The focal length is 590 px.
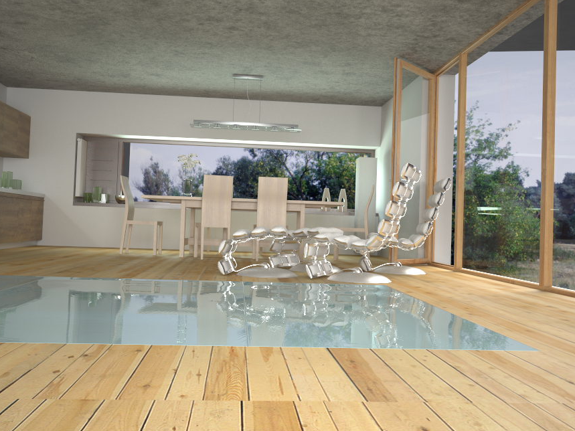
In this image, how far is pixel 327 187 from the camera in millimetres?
10083

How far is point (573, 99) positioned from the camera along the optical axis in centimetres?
434

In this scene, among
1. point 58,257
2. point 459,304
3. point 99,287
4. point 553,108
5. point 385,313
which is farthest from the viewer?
point 58,257

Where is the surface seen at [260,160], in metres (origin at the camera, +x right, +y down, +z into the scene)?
(-0.46, -0.93, 9.99)

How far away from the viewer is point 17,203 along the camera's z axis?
323 inches

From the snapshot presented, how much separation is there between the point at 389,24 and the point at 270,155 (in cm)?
450

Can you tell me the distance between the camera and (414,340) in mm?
2384

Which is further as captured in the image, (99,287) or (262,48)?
(262,48)

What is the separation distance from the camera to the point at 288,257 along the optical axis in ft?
20.1

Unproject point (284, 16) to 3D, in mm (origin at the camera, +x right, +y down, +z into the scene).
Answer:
(-26, -1914, 5670)

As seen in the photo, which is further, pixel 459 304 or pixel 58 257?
pixel 58 257

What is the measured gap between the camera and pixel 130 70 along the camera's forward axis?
26.1 ft

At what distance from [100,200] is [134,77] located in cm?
218

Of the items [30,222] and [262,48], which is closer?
[262,48]

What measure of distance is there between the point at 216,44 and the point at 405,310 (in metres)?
4.42

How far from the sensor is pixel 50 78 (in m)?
8.58

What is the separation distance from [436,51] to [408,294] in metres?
3.61

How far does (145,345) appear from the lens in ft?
6.95

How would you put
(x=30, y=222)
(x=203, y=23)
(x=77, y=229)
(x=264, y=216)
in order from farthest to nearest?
(x=77, y=229) > (x=30, y=222) > (x=264, y=216) > (x=203, y=23)

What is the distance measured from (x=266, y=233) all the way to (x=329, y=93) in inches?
176

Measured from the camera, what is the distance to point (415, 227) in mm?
7192

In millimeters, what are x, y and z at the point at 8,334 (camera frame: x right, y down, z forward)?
(-1046, 445, 2238)

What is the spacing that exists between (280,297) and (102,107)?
6787 millimetres
